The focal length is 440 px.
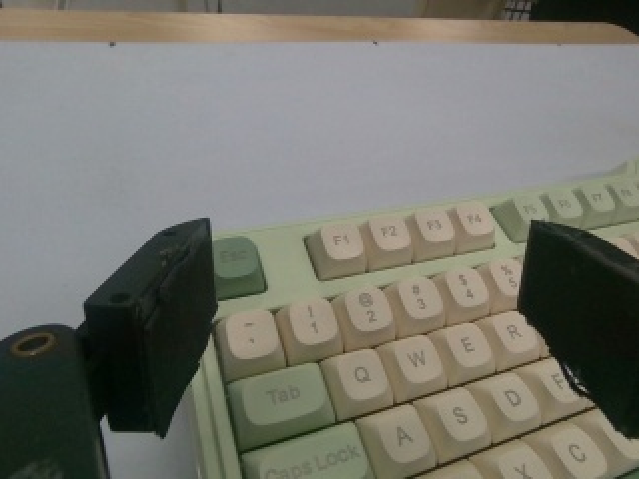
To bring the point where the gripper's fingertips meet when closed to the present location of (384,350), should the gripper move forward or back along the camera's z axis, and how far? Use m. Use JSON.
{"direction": "forward", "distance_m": 0.022}

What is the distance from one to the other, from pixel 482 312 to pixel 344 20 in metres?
0.342

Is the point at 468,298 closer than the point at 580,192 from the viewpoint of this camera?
Yes

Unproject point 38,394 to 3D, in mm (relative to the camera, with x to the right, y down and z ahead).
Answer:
(-35, 19, 53)

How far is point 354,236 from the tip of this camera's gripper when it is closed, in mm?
41

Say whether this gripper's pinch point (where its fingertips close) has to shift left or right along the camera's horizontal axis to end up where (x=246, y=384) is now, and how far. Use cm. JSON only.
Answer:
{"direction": "left", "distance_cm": 3.1}

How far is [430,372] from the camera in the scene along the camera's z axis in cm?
13.0

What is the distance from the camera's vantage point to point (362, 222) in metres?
0.161

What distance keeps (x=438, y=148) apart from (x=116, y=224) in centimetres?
18.6

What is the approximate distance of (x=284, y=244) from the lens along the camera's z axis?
15.6 cm

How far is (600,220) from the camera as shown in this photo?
0.620 feet

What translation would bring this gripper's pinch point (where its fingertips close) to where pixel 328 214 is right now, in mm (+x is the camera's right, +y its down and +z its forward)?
(-6, -14, 103)

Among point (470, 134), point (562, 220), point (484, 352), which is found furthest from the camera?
point (470, 134)

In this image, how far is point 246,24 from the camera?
36.0 cm

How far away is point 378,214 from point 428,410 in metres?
0.072

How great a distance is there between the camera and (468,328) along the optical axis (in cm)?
14.1

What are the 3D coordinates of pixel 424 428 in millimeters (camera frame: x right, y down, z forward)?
(29, 52, 119)

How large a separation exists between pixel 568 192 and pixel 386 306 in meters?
0.108

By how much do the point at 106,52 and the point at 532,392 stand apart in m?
0.306

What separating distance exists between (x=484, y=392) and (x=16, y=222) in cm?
19.2

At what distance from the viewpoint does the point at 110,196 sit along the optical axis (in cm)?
20.0

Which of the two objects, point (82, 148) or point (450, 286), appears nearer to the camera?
point (450, 286)

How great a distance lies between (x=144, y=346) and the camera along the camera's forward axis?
6.4 centimetres

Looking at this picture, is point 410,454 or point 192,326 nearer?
point 192,326

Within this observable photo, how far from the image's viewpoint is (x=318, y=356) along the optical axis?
129 mm

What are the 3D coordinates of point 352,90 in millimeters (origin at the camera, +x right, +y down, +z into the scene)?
(23, -102, 297)

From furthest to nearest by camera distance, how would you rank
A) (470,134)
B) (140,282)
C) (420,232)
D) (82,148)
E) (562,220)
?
(470,134) > (82,148) > (562,220) > (420,232) > (140,282)
